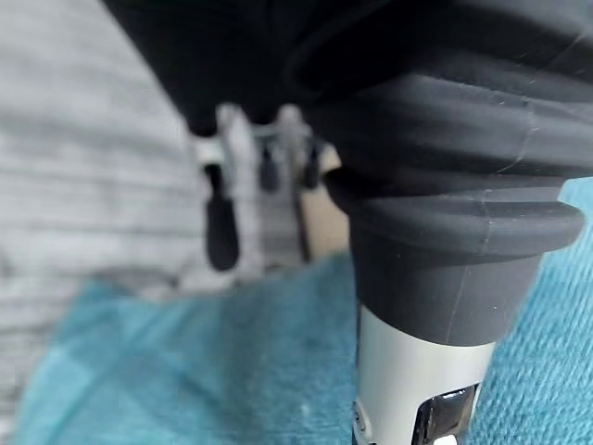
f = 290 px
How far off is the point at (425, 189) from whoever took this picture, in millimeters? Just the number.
63
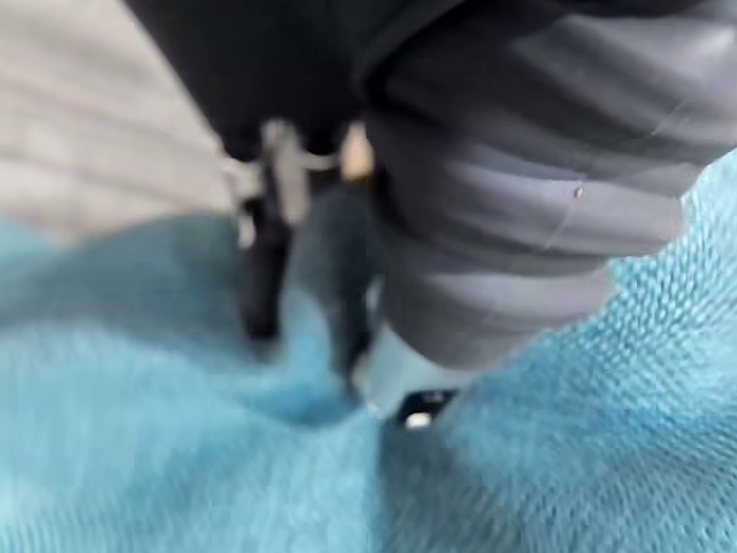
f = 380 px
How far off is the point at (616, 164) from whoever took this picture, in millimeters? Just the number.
63
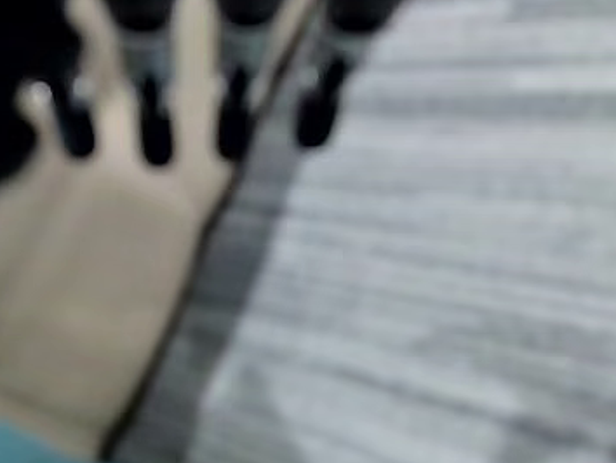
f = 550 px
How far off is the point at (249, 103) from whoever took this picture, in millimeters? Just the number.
152
